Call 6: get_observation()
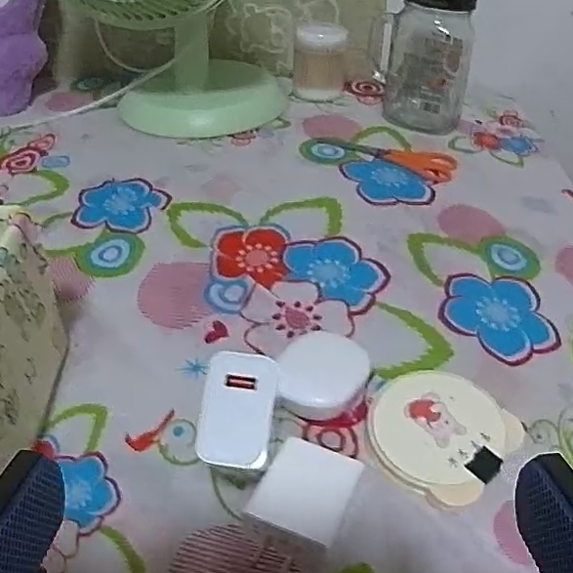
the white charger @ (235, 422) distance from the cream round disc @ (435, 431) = 11.1 centimetres
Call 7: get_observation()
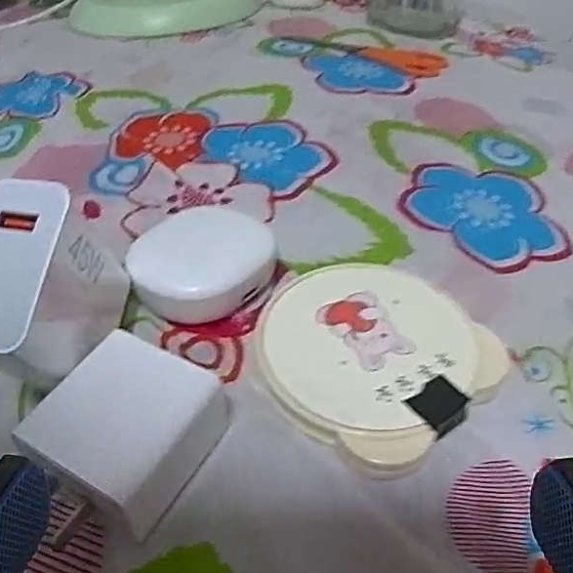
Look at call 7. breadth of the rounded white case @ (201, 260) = 5.3 centimetres
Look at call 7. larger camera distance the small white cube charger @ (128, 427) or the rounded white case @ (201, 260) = the rounded white case
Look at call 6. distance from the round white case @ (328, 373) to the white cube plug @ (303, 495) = 7.7 centimetres
